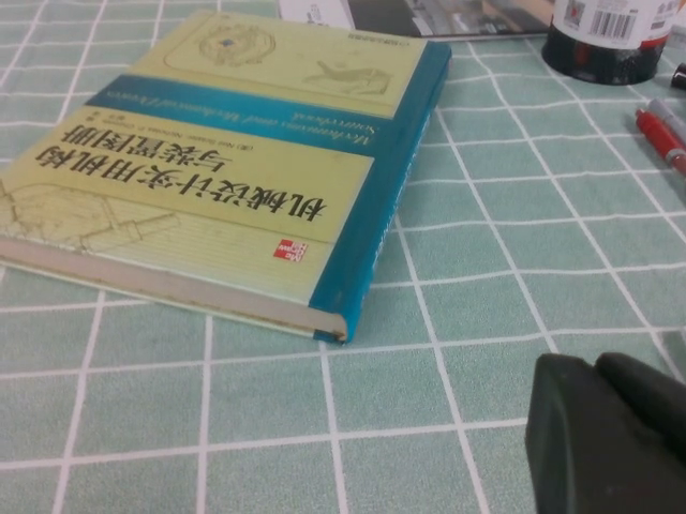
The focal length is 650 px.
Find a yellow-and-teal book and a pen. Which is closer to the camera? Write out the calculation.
Yellow-and-teal book: at (227, 182), depth ≈ 32.8 cm
Pen: at (656, 131), depth ≈ 40.3 cm
Comparison: 32.8 < 40.3
Closer: yellow-and-teal book
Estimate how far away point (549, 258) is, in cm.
32.6
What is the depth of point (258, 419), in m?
0.253
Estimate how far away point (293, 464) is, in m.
0.238
